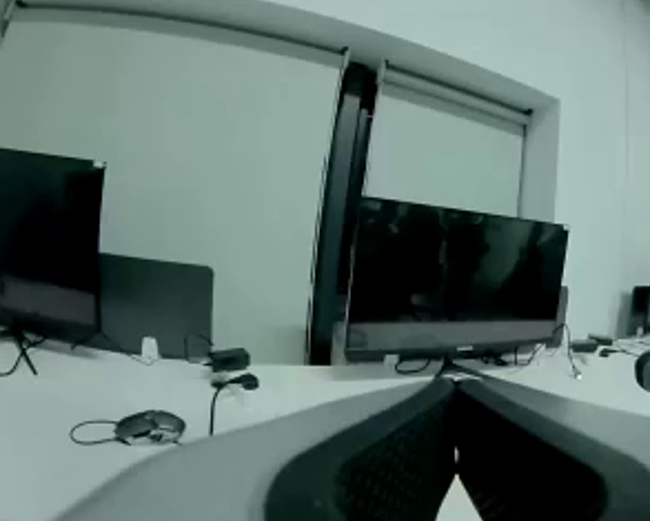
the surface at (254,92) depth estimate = 107.5 centimeters
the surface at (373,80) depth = 118.7 centimeters
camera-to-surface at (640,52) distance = 109.9 centimeters
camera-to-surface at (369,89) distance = 119.3 centimeters
